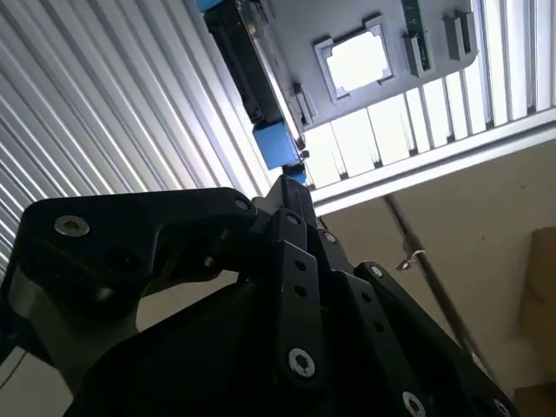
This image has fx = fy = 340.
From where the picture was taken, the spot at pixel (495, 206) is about one hundred twenty-three centimetres away.
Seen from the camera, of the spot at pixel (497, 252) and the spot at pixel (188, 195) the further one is the spot at pixel (497, 252).
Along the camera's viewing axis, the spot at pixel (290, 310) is seven centimetres out.
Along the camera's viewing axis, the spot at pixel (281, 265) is nine centimetres out.
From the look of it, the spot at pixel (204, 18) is eighteen centimetres from the camera.
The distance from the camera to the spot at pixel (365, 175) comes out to thirty-nine centimetres.
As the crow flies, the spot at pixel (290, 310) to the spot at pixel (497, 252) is one hundred fifty-two centimetres.
